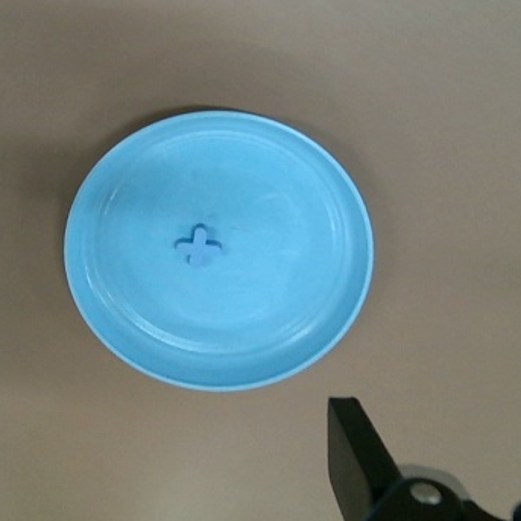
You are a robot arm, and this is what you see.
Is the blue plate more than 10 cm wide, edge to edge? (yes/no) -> Yes.
